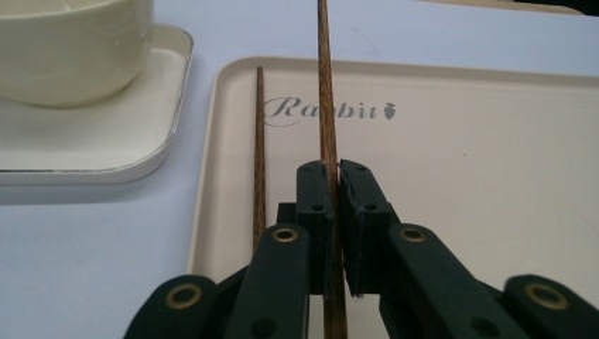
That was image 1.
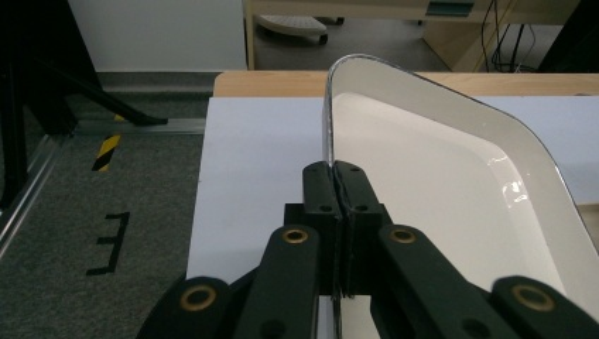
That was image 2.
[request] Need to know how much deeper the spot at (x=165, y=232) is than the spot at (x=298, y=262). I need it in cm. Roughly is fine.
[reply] 84
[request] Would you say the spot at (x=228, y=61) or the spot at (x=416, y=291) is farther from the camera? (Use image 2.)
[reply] spot at (x=228, y=61)
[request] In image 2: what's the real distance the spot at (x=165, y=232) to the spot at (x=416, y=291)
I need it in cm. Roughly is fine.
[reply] 96
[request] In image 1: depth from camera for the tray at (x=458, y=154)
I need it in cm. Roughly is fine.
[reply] 20
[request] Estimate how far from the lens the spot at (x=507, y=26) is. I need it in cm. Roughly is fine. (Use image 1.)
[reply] 37
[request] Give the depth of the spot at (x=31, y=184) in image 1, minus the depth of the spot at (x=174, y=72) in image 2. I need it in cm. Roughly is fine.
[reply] -117
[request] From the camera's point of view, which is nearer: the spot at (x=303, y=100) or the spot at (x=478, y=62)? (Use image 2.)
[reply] spot at (x=303, y=100)
